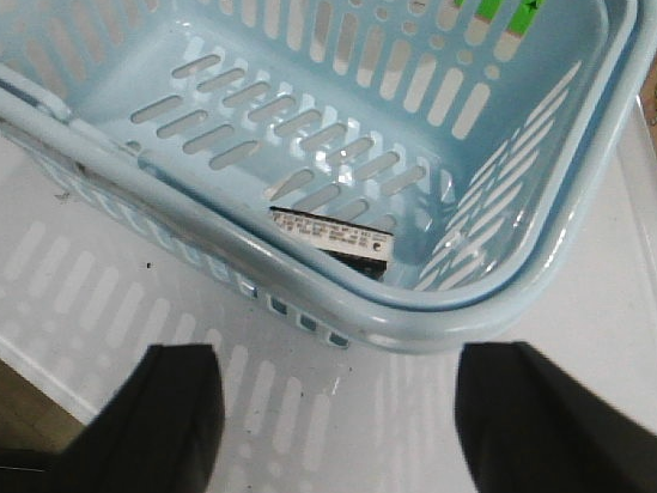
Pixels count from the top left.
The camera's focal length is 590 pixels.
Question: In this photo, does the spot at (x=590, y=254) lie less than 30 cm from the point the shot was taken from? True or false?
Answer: false

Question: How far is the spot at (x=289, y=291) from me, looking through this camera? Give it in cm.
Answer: It's 19.2 cm away.

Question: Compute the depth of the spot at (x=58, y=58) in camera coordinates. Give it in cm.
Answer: It's roughly 36.2 cm from the lens.

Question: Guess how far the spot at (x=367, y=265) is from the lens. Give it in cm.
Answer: 33.0 cm.

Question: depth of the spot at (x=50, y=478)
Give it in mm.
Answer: Looks like 76 mm.

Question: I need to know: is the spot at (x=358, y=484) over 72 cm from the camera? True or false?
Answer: false

